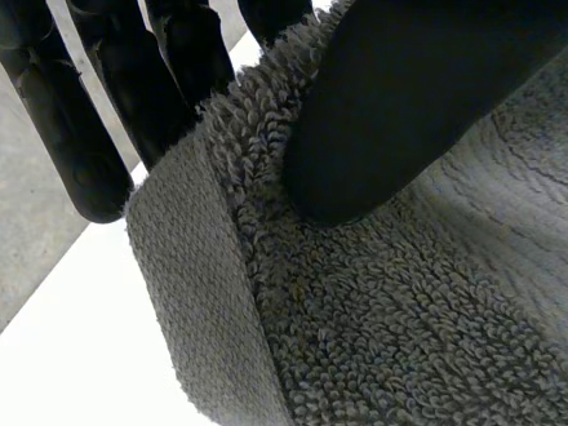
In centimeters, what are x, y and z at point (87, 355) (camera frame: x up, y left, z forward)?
(-12.8, 17.6, 44.2)

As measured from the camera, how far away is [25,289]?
0.64 m

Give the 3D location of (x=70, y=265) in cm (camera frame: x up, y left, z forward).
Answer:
(-6.7, 27.3, 62.9)

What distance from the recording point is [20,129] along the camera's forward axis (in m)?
0.63

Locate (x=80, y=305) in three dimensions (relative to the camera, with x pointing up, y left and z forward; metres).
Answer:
(-0.098, 0.216, 0.525)

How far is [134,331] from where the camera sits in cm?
41.6

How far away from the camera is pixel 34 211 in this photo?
0.65m

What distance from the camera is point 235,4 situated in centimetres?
83.0

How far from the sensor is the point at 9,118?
2.044 feet

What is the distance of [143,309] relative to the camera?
432 mm

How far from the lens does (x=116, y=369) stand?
395 mm

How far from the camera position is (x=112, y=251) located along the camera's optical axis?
1.859 ft
